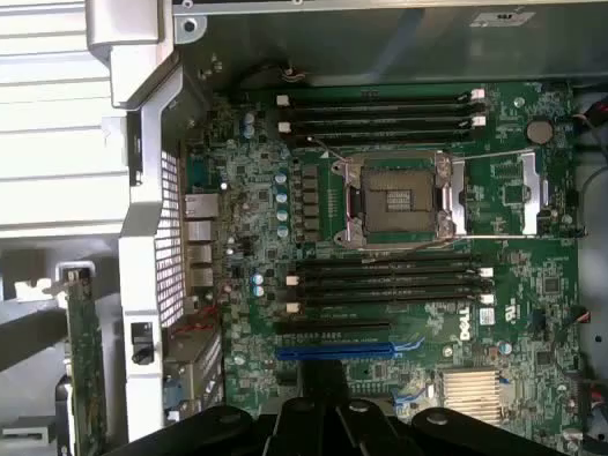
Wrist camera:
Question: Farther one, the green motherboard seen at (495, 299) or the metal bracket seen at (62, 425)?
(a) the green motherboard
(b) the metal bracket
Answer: a

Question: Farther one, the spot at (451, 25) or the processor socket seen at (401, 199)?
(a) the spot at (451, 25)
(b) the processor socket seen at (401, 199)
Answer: b

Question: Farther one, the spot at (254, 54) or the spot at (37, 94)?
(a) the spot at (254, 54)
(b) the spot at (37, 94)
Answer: b

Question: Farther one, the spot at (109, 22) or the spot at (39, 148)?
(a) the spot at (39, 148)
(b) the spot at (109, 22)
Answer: a

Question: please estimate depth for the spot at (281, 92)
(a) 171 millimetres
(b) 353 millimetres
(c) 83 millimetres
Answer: b

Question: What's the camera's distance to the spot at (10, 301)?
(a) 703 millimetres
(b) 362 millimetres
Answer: b

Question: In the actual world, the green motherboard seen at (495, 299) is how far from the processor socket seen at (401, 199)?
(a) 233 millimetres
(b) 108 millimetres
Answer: b

